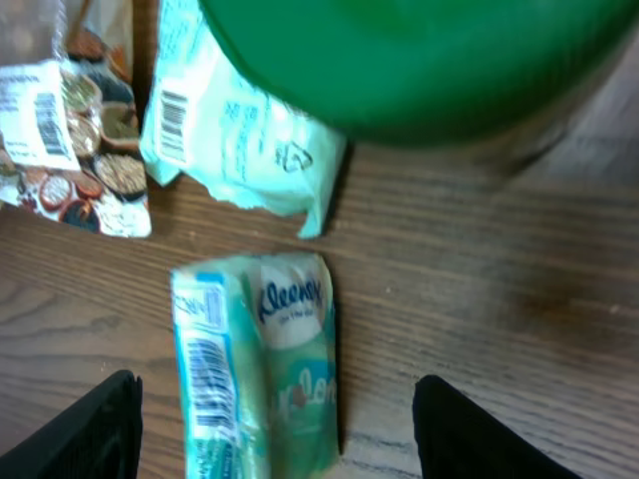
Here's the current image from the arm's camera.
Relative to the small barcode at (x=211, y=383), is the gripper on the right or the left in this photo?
right
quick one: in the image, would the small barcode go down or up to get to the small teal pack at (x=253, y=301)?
up
